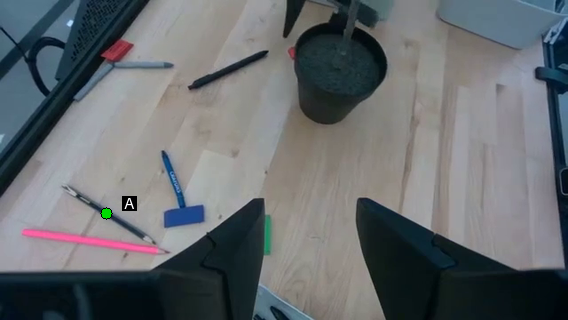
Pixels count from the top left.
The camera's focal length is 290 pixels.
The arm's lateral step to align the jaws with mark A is two hundred thirty-three millimetres left.
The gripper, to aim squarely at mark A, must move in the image down.
